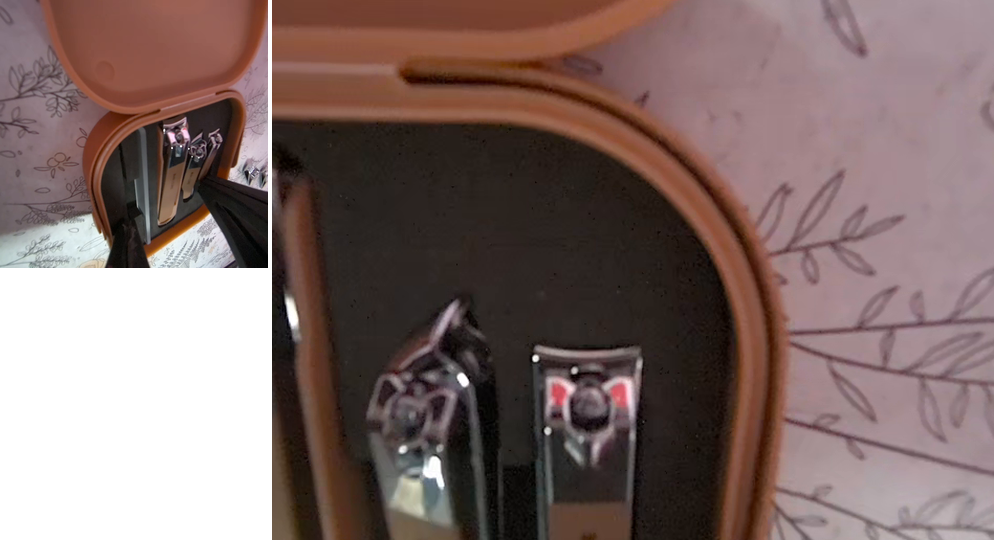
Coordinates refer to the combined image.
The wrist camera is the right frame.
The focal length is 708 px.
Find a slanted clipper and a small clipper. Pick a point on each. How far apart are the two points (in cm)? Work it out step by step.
Slanted clipper: at (437, 530), depth ≈ 8.7 cm
Small clipper: at (586, 488), depth ≈ 8.8 cm
Difference in the image plane ≈ 1.9 cm
Depth difference = 8.8 - 8.7 = 0.1 cm
Distance = √(difference in the image plane² + depth difference²) = √(1.9² + 0.1²) = 1.9 cm
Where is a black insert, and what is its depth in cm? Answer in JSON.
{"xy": [459, 204], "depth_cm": 7.9}
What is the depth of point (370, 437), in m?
0.09
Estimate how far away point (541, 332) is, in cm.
8.5
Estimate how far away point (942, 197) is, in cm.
8.4
